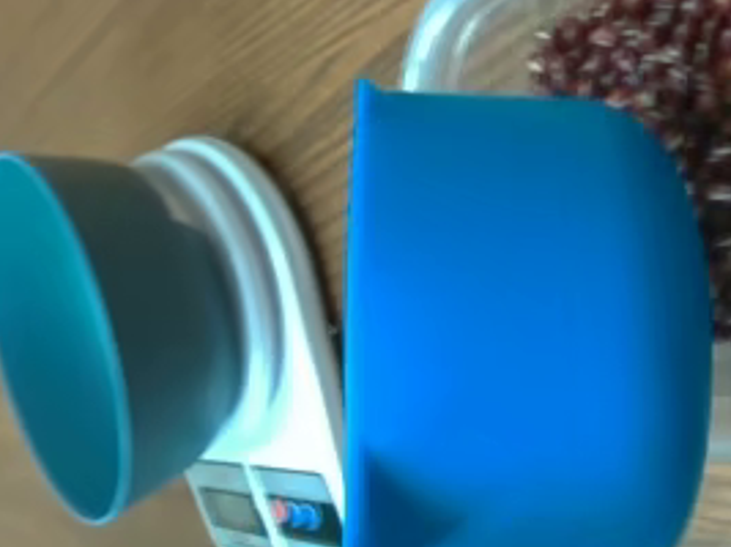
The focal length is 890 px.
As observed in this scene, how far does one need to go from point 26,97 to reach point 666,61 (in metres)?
0.544

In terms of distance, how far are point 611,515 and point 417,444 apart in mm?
26

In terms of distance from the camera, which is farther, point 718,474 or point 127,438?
point 127,438

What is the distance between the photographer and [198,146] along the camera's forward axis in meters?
0.409

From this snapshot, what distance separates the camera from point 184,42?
448mm

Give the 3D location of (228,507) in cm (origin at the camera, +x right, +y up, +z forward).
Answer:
(-7.3, -12.6, 47.2)

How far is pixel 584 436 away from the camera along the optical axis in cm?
10.3

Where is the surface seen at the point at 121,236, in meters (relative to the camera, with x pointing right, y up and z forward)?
(-0.093, 0.014, 0.341)

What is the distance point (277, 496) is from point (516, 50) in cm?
27.5

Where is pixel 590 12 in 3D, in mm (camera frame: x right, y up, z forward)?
(52, 61, 209)

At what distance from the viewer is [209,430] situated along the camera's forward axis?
37.7cm

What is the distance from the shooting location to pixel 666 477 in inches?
4.15

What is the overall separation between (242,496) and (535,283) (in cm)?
37.7

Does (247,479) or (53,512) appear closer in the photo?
(247,479)

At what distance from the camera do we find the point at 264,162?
412 millimetres

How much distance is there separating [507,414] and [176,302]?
0.261 metres

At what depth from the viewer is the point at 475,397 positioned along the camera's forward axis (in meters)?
0.102

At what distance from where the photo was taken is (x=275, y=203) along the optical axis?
384 millimetres

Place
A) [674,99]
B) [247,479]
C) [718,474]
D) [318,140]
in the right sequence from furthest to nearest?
[247,479], [318,140], [718,474], [674,99]

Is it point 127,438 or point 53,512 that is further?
point 53,512

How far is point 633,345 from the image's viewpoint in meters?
0.106

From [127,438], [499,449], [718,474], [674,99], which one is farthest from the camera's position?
[127,438]

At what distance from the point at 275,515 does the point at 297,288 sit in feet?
0.416
